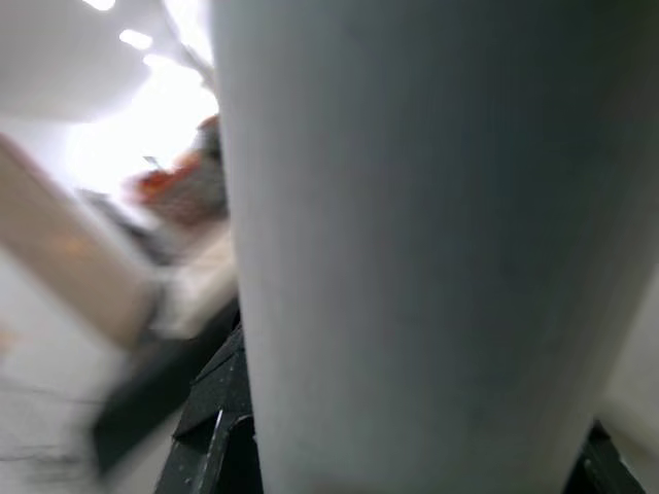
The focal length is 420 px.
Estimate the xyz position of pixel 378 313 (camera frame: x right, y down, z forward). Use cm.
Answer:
(0.5, 0.8, 4.6)

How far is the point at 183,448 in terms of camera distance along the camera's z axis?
2.43 inches

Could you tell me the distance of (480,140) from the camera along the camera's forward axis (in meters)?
0.039

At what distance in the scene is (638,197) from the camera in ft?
0.145

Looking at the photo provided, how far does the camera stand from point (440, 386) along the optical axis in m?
0.049

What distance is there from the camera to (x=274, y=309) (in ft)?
0.183

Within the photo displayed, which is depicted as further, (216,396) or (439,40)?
(216,396)

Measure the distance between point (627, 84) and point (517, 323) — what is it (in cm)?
2.5

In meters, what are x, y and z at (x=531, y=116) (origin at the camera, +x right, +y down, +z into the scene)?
(0.018, -0.011, 0.038)

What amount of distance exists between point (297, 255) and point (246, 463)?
3.4cm

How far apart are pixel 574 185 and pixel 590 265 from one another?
0.010 metres

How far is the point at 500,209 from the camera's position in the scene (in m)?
0.040

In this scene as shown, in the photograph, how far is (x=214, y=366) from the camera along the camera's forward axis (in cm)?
7.6

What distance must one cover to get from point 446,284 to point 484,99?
1.8 cm

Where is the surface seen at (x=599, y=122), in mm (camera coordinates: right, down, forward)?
(25, -11, 39)

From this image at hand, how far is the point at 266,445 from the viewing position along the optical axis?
6.3cm

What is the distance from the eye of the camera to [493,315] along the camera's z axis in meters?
0.045

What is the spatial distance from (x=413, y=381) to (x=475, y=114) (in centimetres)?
3.0

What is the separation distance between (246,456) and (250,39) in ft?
0.186

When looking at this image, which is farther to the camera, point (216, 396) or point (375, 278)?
point (216, 396)

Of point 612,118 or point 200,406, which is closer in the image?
point 612,118
